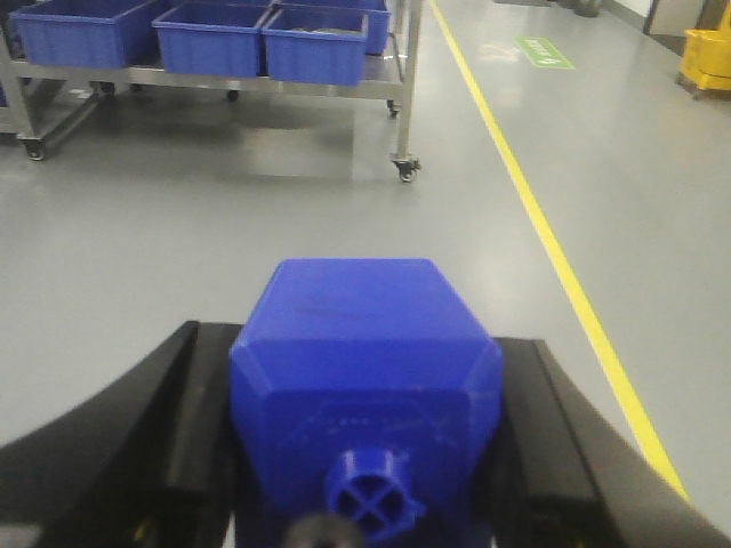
- What depth does the camera see the point at <392, 140> at (m)?
- 2.50 metres
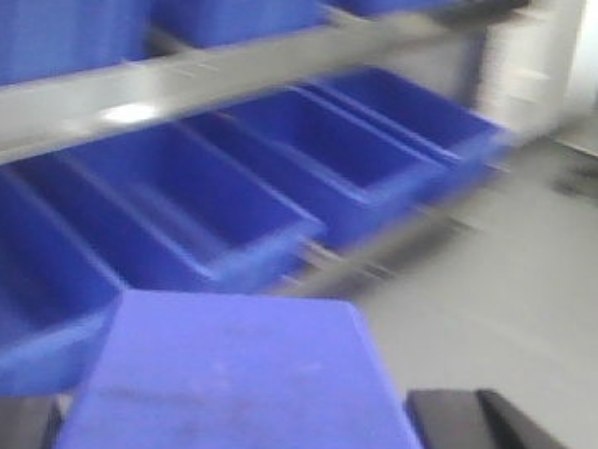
- What depth does the camera see the point at <353, 386> at (m)?
- 0.10 metres
